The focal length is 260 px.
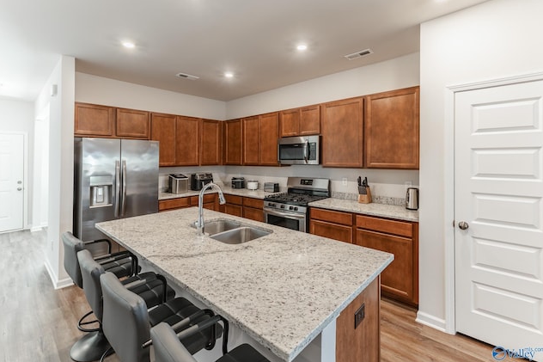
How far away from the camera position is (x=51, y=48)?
2974 mm

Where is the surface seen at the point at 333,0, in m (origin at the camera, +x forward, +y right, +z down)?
(2.13, 0.50, -1.45)

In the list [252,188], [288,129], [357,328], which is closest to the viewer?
[357,328]

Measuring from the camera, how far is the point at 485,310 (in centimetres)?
217

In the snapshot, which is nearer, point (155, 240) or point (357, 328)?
point (357, 328)

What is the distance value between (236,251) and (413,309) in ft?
7.04

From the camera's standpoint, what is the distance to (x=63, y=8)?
86.6 inches

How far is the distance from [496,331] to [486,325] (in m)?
0.06

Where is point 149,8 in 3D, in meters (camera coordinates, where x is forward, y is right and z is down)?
(2.21, -1.02, -1.44)

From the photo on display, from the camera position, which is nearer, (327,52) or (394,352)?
(394,352)

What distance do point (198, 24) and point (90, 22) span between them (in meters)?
0.98

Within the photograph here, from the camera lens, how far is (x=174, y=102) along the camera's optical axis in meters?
4.85

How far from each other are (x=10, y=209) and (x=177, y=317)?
20.9 ft

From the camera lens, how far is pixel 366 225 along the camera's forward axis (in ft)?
9.68

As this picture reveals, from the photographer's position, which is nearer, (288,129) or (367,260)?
(367,260)

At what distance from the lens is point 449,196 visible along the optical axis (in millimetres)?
2297

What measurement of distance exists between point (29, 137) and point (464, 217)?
775 centimetres

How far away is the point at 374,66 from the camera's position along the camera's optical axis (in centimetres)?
348

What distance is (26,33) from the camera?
2628 mm

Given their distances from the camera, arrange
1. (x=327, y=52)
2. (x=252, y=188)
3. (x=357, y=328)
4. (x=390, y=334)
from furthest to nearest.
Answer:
1. (x=252, y=188)
2. (x=327, y=52)
3. (x=390, y=334)
4. (x=357, y=328)

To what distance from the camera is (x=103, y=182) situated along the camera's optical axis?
3372 millimetres

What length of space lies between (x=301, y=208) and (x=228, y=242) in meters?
1.45

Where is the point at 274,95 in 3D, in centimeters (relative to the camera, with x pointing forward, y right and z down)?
(476, 6, -153)
